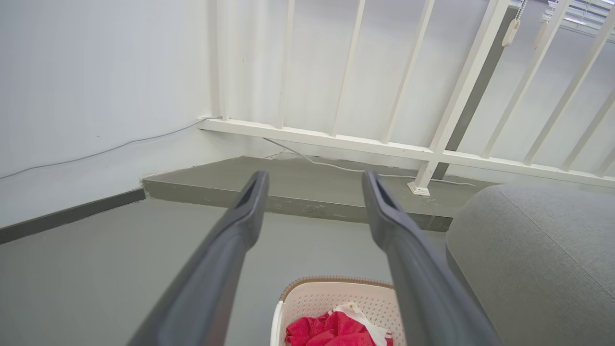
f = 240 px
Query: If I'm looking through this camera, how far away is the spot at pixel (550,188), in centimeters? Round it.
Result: 54
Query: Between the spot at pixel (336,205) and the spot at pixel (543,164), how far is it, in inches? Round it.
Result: 35
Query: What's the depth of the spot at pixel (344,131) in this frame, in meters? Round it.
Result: 1.06
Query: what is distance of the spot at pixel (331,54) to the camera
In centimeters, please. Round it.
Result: 91
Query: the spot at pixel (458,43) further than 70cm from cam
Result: yes
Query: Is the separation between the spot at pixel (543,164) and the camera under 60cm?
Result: no
